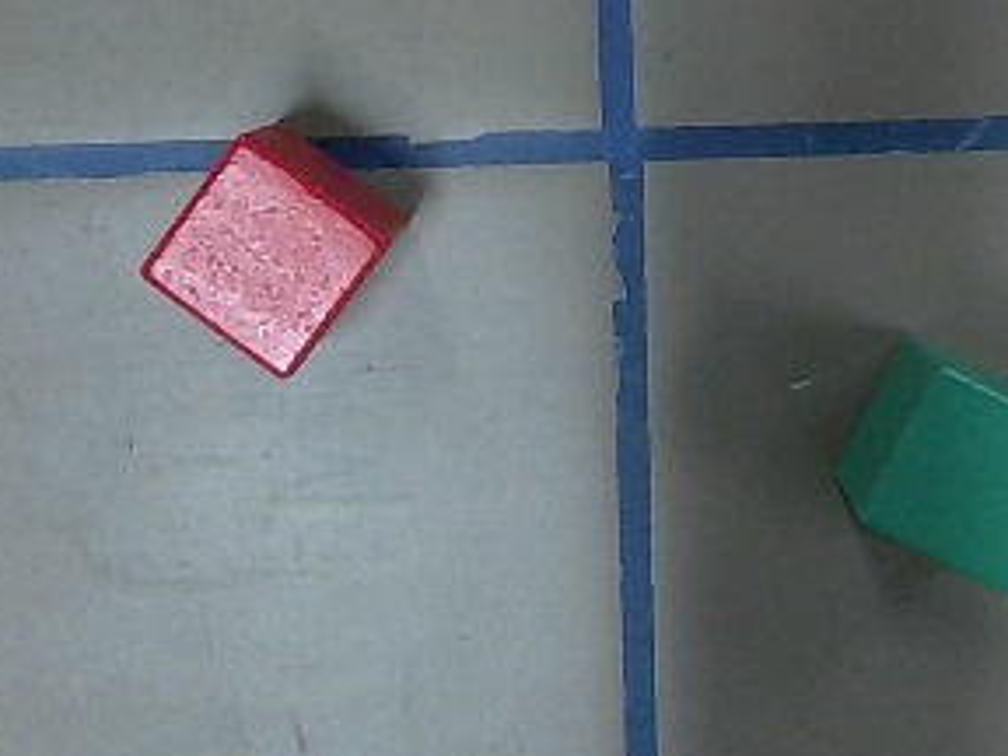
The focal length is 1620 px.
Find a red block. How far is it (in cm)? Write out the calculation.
Pixel: (285, 229)
Edge pixels: (202, 191), (347, 301)
Span in pixels = sqrt((347 - 202)^2 + (301 - 191)^2) = 182 px
Actual span: about 4.8 cm
Distance from the camera = focal length * actual span / span in pixels = 1620 * 4.8 / 182 = 42.7 cm
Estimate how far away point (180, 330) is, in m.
0.48
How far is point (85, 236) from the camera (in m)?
0.48
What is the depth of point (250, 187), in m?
0.42
